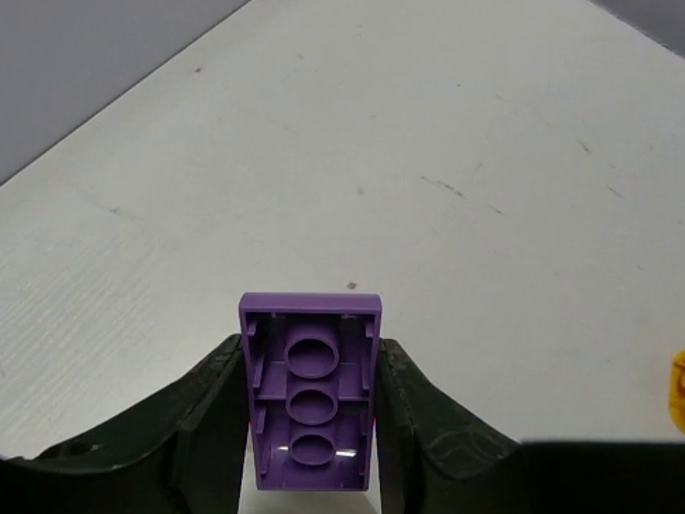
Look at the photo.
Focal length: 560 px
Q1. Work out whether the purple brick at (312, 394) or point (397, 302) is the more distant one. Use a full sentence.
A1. For the purple brick at (312, 394) versus point (397, 302), the deeper object is point (397, 302).

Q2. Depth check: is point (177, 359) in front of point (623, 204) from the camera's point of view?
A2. yes

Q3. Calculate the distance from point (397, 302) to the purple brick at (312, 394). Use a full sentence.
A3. The purple brick at (312, 394) lies at a distance from point (397, 302) of about 23 cm.

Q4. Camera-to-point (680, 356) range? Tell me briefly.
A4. The range from the camera to point (680, 356) is 37 cm.

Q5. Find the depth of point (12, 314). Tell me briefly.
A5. The image puts point (12, 314) at a depth of 32 cm.

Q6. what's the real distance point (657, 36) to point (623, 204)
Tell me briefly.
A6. Going straight from point (657, 36) to point (623, 204) covers 25 cm.

